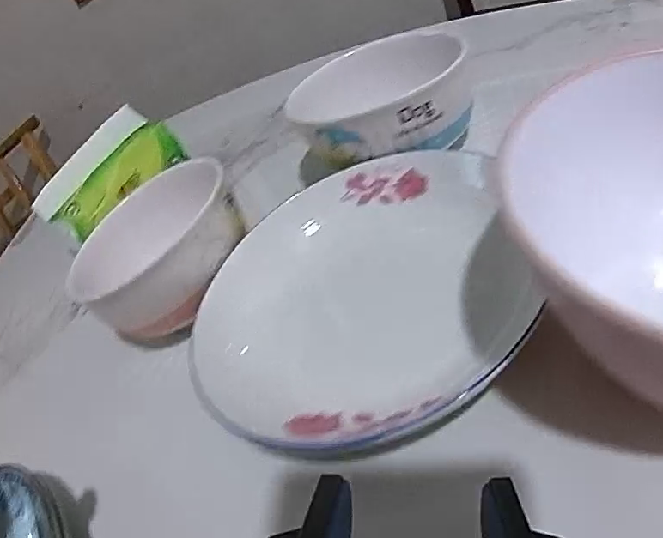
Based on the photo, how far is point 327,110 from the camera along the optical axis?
34.2 cm

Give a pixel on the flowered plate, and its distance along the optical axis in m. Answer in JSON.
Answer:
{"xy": [349, 287], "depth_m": 0.268}

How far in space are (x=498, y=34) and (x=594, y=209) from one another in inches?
13.35

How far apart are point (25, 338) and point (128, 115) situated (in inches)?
8.93

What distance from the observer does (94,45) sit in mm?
1187

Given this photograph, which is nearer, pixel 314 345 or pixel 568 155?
pixel 568 155

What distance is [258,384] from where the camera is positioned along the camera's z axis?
23.7 centimetres

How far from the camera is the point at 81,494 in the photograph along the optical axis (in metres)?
0.252

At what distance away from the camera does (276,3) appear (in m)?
1.061

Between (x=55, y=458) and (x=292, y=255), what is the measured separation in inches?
7.76

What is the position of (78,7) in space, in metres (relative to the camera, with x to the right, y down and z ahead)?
(-0.656, -0.679, 1.112)

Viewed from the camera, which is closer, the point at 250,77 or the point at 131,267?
the point at 131,267

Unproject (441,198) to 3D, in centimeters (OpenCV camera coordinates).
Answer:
(5.5, -3.6, 26.2)

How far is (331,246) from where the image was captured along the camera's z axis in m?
0.283

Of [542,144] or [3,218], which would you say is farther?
[3,218]

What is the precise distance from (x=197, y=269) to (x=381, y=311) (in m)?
0.097

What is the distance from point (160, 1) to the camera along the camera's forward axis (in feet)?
3.574

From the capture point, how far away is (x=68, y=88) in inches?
50.45
